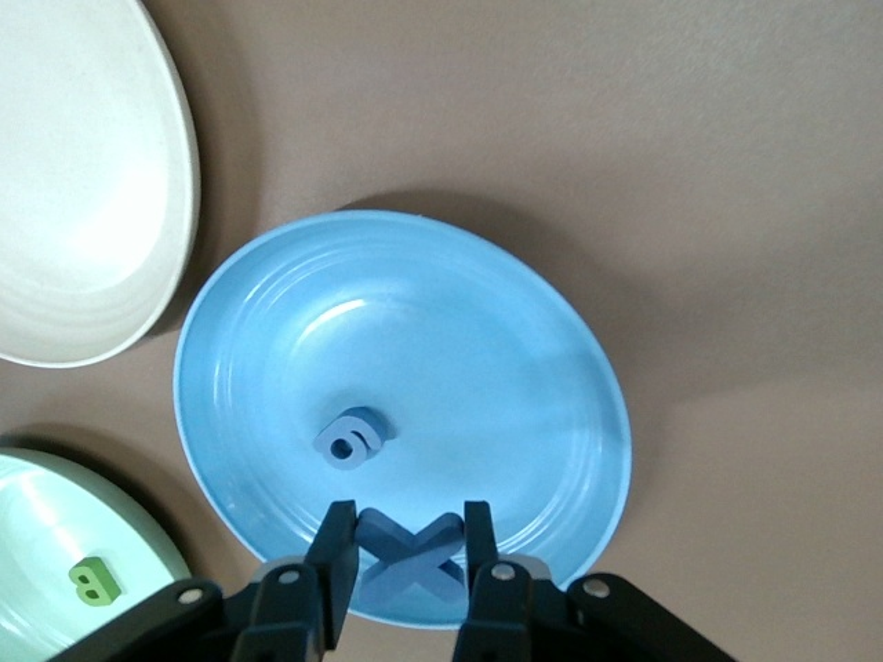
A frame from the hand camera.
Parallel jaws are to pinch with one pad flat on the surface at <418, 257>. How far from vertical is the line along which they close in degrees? about 25 degrees
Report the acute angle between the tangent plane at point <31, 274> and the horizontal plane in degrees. about 9 degrees
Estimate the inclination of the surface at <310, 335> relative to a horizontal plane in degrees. about 3 degrees
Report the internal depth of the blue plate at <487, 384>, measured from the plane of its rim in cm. about 2.2 centimeters
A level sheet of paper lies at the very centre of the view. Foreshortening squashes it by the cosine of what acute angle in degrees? about 25 degrees
